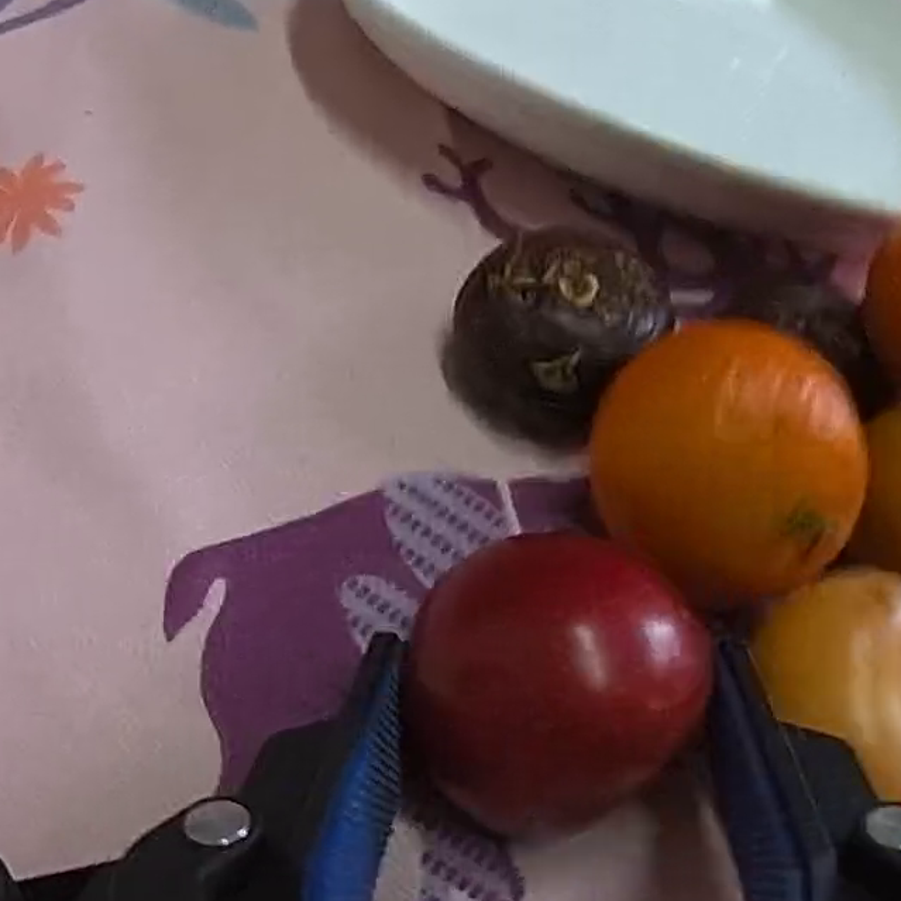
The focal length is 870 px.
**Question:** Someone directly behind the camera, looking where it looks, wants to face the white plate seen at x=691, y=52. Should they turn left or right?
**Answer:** Right.

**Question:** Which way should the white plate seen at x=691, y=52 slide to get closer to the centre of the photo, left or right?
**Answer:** Left.

